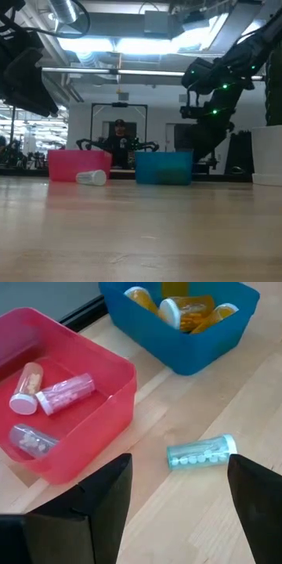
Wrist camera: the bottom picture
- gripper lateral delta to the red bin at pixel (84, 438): 7cm to the left
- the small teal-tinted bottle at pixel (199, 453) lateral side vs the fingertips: right
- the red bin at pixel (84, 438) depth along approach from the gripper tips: 10cm
